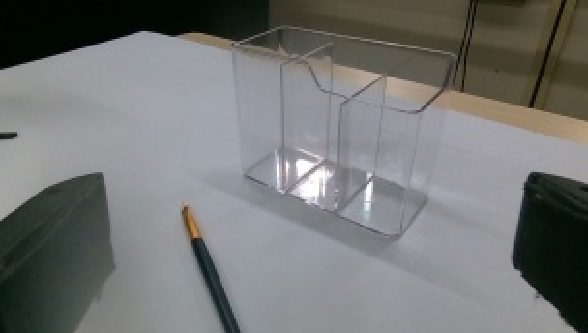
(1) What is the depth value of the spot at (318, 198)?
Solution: 0.281 m
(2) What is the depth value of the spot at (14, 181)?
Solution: 0.313 m
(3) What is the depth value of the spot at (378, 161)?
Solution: 0.238 m
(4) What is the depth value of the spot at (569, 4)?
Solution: 1.231 m
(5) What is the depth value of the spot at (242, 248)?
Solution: 0.253 m
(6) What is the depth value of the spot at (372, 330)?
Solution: 0.206 m
